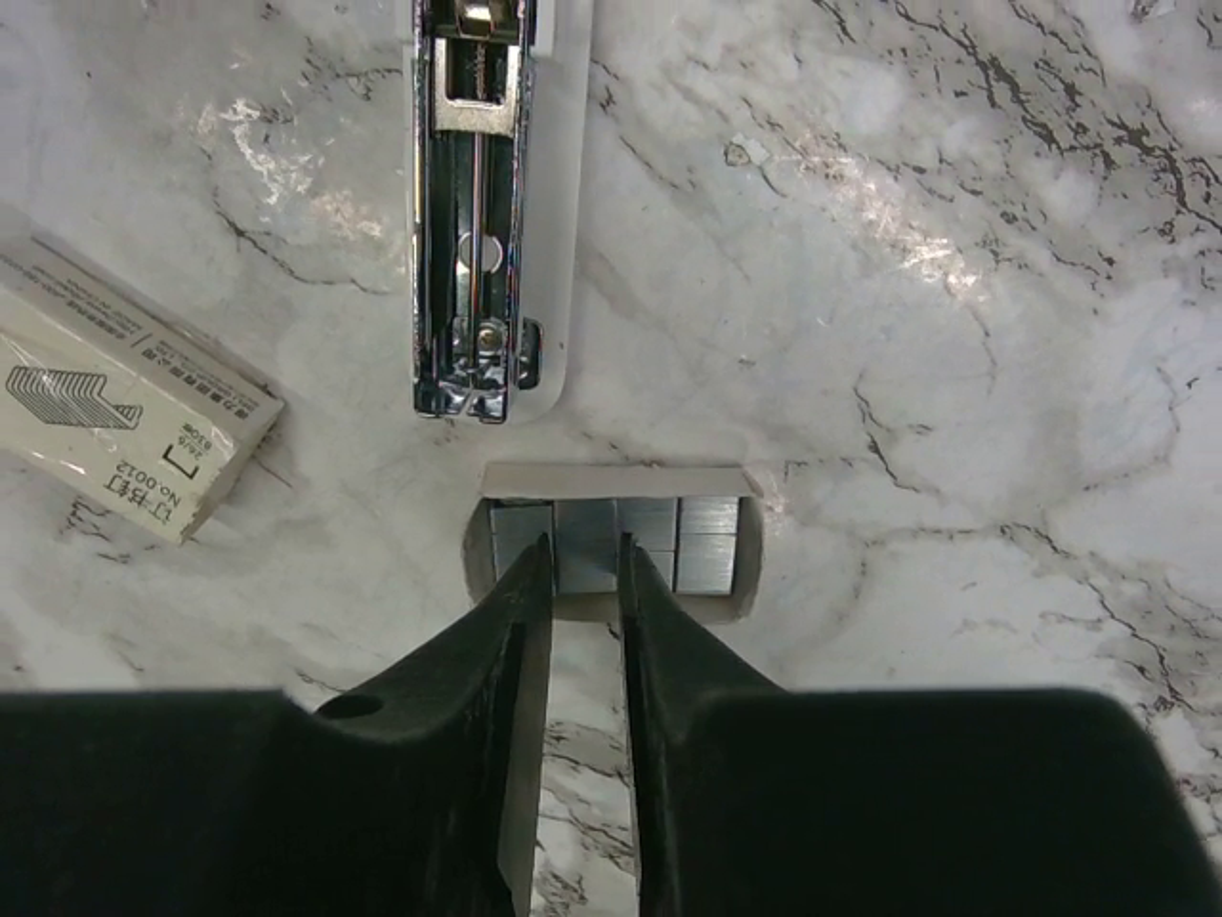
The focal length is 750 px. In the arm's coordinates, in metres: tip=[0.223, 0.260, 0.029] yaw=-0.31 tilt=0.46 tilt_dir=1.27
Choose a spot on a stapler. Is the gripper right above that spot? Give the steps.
Stapler: pixel (472, 211)
Going straight down, the gripper lands at: (586, 543)
Offset right in the image ~ -0.014 m
Offset up in the image ~ 0.068 m
Image right, in the arm's axes = (cos(yaw), sin(yaw)) = (cos(-0.31), sin(-0.31)) = (0.952, -0.305)
Image up, in the arm's axes = (-sin(yaw), cos(yaw)) = (0.305, 0.952)
Move = offset right * image right + offset up * image up = -0.014 * (0.952, -0.305) + 0.068 * (0.305, 0.952) = (0.007, 0.069) m
New position = tip + move = (0.223, 0.260) + (0.007, 0.069) = (0.230, 0.329) m
Length of the move = sqrt(0.007**2 + 0.069**2) = 0.069 m
Lined up (within 0.02 m)? 0.069 >= 0.02, so no
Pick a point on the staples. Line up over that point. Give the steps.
Staples: pixel (707, 541)
Going straight down, the gripper lands at: (586, 543)
Offset right in the image ~ 0.026 m
Offset up in the image ~ -0.002 m
Image right, in the arm's axes = (cos(yaw), sin(yaw)) = (cos(-0.31), sin(-0.31)) = (0.952, -0.305)
Image up, in the arm's axes = (-sin(yaw), cos(yaw)) = (0.305, 0.952)
Move = offset right * image right + offset up * image up = 0.026 * (0.952, -0.305) + (-0.002) * (0.305, 0.952) = (0.024, -0.010) m
New position = tip + move = (0.223, 0.260) + (0.024, -0.010) = (0.247, 0.250) m
Length of the move = sqrt(0.024**2 + (-0.010)**2) = 0.026 m
Lined up before moving (within 0.02 m)? 0.026 >= 0.02, so no
